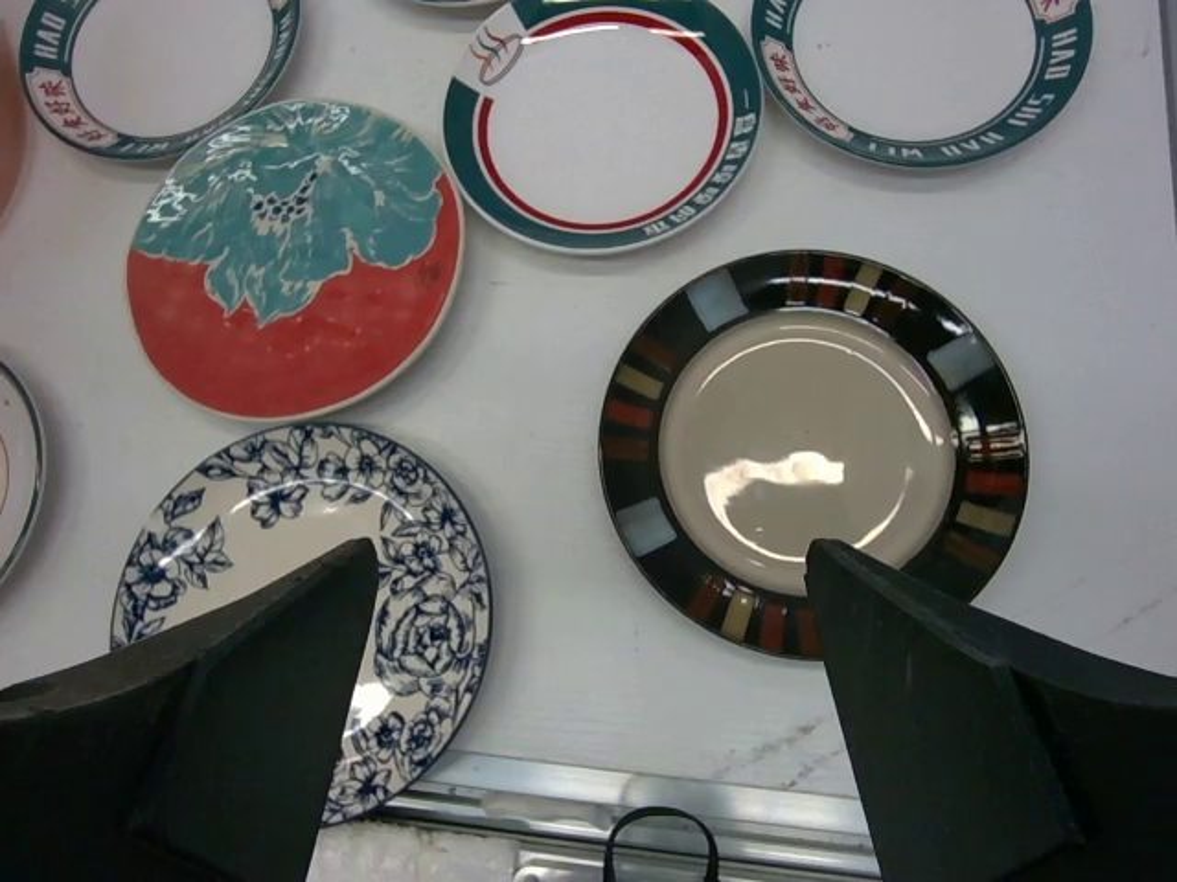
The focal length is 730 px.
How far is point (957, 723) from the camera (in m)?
0.09
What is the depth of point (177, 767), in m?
0.08
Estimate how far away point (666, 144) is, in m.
0.45
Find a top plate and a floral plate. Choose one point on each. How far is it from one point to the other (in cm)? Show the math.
Top plate: at (602, 120), depth ≈ 45.4 cm
Floral plate: at (297, 258), depth ≈ 44.9 cm
Difference across the image ≈ 21.0 cm
Depth difference = 45.4 − 44.9 = 0.5 cm
Total distance = √(difference across the image² + depth difference²) = √(21.0² + 0.5²) = 21.0 cm
